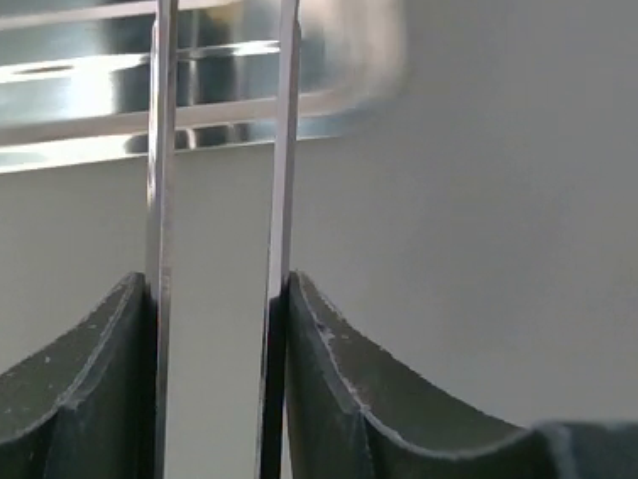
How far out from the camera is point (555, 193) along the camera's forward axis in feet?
1.074

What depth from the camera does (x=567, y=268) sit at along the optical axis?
0.334 meters

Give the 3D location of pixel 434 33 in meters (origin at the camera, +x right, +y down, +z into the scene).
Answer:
(0.052, -0.094, 0.306)

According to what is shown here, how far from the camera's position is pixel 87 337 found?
10.0cm

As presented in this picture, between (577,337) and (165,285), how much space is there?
0.655ft

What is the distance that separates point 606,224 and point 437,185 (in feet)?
0.279

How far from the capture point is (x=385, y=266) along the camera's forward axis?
1.044 feet

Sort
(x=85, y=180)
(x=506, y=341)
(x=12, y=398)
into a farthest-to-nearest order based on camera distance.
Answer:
(x=506, y=341)
(x=85, y=180)
(x=12, y=398)

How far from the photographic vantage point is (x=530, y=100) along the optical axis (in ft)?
1.045

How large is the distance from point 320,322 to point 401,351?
0.220 m

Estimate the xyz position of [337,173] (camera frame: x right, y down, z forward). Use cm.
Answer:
(0.8, -3.1, 30.8)

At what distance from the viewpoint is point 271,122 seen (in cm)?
29.4

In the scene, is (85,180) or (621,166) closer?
(85,180)

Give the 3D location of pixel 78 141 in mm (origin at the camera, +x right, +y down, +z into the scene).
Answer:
(-106, -43, 280)

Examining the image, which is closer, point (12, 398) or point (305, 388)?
point (12, 398)

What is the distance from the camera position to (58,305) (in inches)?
11.60

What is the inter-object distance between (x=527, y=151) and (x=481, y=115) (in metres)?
0.028

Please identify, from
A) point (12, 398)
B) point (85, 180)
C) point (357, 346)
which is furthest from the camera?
point (85, 180)

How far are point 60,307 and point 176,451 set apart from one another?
88mm

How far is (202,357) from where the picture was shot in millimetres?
310

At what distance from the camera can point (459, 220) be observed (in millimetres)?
321

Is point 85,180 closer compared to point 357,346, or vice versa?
point 357,346

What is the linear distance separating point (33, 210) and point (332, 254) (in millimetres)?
139
